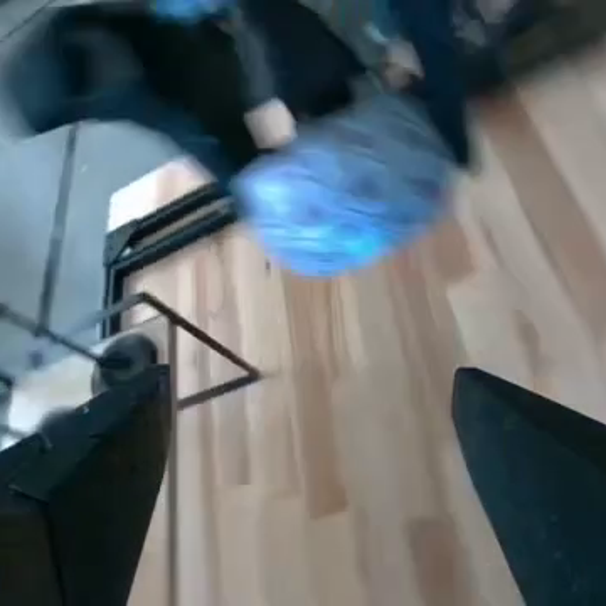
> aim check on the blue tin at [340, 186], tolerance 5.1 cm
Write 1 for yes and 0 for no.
1
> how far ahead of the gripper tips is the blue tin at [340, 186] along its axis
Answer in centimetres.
4.9
